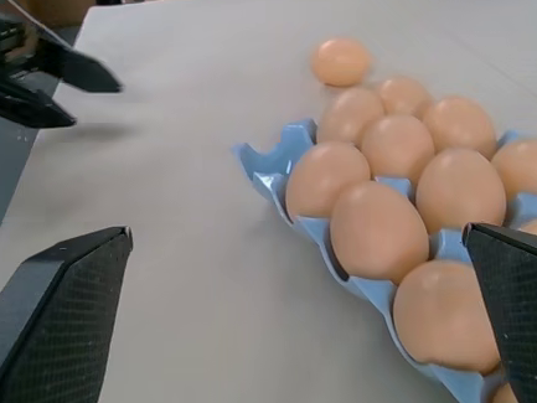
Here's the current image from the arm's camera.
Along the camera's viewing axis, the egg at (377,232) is 0.208 metres out.
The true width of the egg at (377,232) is 0.042 metres.
